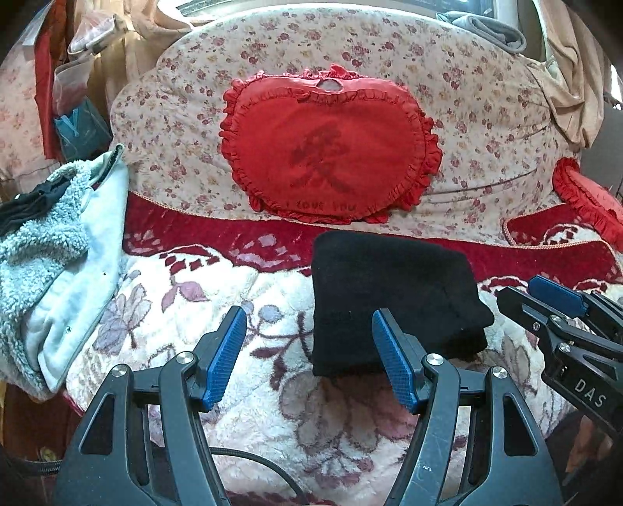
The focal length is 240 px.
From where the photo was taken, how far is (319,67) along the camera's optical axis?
432mm

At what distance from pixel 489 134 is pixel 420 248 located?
0.527 meters

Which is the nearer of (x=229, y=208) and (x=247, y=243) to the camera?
(x=247, y=243)

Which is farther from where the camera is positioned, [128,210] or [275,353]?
[128,210]

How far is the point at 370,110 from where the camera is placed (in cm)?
34.4

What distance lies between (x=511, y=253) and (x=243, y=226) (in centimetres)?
52.1

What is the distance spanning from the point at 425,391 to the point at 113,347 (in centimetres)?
36.0

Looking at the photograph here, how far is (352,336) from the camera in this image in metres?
0.202

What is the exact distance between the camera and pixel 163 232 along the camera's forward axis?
41.6cm

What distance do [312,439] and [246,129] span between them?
475mm

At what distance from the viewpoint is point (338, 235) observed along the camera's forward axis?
0.271 m

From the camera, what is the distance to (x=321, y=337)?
20.7cm

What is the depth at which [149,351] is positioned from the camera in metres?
0.231

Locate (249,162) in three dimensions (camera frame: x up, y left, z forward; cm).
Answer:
(17.6, 11.3, 42.3)

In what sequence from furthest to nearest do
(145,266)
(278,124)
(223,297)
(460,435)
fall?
(278,124) → (145,266) → (223,297) → (460,435)

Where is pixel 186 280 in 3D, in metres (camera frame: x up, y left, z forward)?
(-0.037, 0.177, 0.317)

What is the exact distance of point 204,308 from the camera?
280mm

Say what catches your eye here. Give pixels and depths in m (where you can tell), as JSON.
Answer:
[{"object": "black pants", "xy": [393, 296], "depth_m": 0.233}, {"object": "pale blue fleece garment", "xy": [51, 253]}, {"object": "red heart-shaped cushion", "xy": [327, 152], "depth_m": 0.389}]
